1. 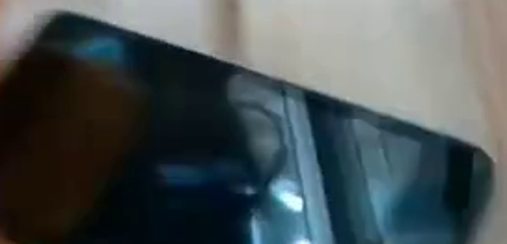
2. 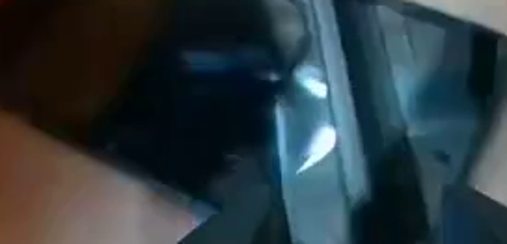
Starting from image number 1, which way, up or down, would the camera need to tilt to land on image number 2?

Down.

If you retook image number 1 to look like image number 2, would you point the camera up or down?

Down.

